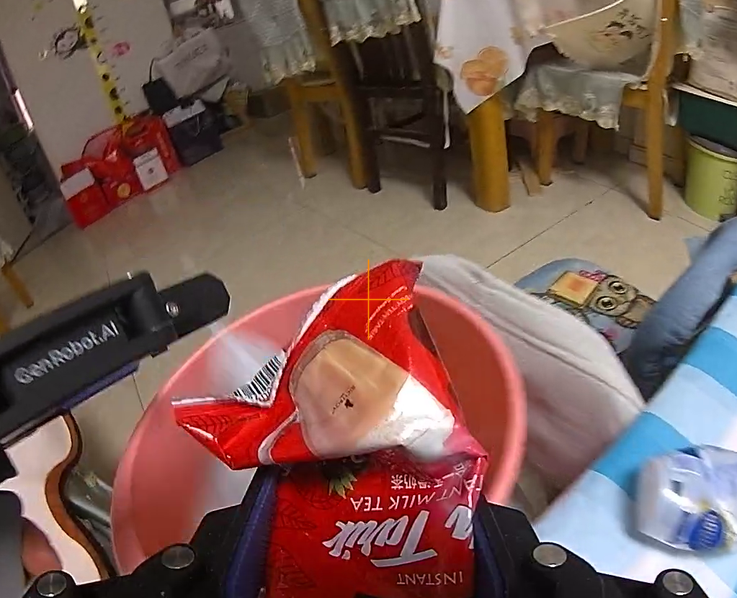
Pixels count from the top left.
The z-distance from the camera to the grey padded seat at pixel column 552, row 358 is 267 millimeters.
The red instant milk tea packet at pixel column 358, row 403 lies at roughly 93 millimeters from the camera.
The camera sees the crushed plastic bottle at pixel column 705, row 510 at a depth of 140 millimeters.
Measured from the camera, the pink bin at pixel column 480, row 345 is 217 millimeters away.
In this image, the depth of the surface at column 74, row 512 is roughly 398 millimeters.
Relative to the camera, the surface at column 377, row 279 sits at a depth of 111 millimeters.
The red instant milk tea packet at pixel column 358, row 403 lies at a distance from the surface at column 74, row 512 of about 516 millimeters.
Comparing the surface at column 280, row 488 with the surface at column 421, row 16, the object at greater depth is the surface at column 421, row 16.
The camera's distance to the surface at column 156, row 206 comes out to 2225 millimeters.
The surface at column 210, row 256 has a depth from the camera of 1534 millimeters.
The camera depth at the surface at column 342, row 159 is 1979 millimeters.
